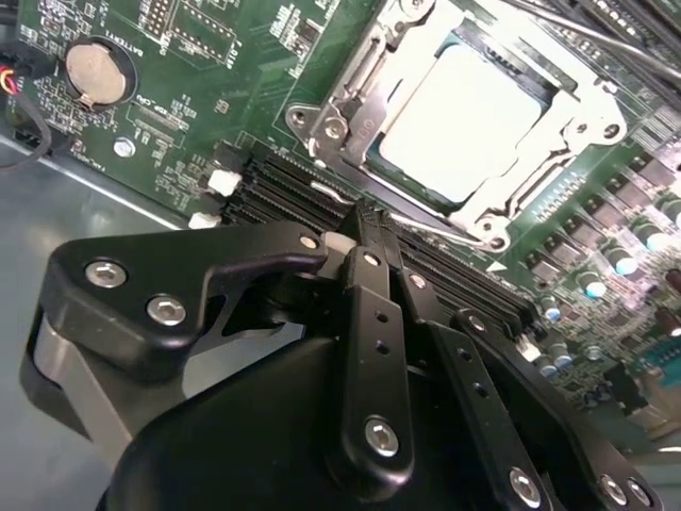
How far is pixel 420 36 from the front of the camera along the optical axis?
0.127 metres

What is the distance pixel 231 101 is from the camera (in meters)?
0.149

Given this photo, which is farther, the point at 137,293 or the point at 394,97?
the point at 394,97

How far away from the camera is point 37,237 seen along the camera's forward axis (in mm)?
141

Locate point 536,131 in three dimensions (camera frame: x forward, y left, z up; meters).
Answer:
(0.141, -0.067, 0.041)

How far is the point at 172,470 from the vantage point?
52mm

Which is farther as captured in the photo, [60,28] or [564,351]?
[564,351]

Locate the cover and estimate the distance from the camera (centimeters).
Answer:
(366, 101), 13.9 centimeters

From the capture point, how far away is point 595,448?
0.086m

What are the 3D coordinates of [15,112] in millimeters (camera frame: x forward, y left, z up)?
(156, 121, 53)

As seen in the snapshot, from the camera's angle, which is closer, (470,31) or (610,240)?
(470,31)

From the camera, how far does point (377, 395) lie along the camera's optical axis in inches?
2.75

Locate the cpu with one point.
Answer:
(465, 119)

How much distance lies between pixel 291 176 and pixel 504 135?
0.077 m

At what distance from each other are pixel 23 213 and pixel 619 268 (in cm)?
22.0

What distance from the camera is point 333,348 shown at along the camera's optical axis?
0.282ft

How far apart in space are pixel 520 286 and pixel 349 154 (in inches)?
3.86

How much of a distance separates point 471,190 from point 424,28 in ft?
0.188

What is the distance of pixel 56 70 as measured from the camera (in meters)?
0.148
